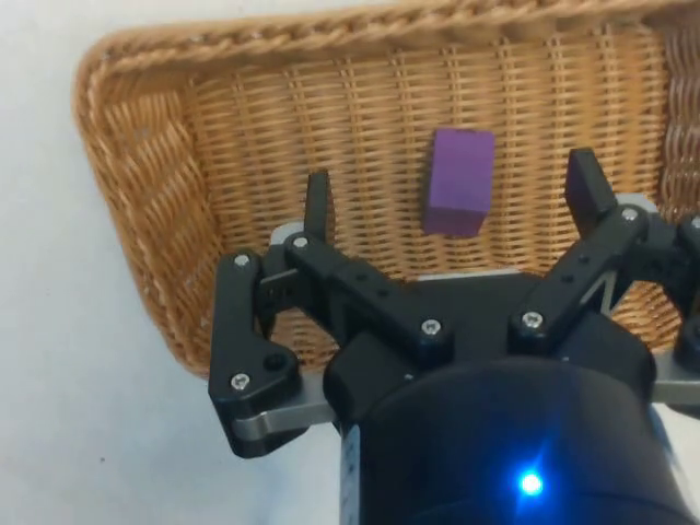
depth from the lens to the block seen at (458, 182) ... 13.1 inches
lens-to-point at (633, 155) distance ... 13.5 inches
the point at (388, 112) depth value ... 13.3 inches
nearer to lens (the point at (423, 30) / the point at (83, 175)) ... the point at (423, 30)
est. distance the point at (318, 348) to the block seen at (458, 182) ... 4.8 inches
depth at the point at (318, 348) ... 14.9 inches
